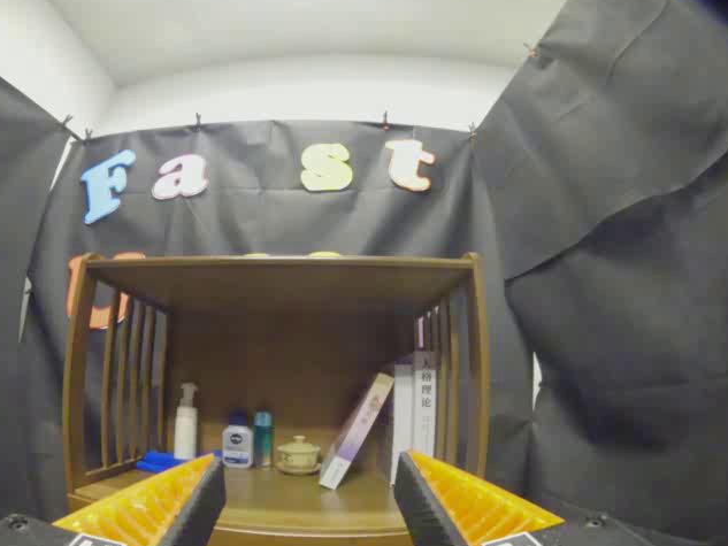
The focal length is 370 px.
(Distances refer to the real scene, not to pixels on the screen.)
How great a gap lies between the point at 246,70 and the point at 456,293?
2.48 metres

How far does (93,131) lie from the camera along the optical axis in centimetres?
132.1

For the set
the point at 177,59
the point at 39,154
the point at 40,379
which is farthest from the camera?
the point at 177,59

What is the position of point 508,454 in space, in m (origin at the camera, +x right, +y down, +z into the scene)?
(0.459, 0.600, 0.920)

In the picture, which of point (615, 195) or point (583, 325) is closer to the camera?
point (615, 195)

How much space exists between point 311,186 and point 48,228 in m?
1.04

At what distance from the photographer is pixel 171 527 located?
7.4 centimetres

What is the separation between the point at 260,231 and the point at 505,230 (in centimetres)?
80.7

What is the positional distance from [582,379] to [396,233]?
2.537ft

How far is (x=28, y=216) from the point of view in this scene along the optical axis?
0.94 metres

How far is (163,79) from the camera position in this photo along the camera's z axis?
211.7 cm

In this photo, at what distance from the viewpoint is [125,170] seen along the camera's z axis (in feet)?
4.01

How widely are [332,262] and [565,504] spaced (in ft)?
3.04

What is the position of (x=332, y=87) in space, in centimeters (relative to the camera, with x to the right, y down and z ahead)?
(-14.6, -134.4, 204.6)

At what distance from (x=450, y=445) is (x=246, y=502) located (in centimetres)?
31.8

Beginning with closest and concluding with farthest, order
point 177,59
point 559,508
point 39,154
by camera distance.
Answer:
point 559,508 < point 39,154 < point 177,59

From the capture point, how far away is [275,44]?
2.12m

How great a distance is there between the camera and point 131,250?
1.10 meters

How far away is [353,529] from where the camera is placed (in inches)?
13.47

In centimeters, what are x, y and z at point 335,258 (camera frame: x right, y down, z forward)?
(-3.5, -2.1, 45.6)

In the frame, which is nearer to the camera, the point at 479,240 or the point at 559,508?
the point at 559,508

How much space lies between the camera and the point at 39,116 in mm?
967

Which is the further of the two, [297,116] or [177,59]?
[177,59]
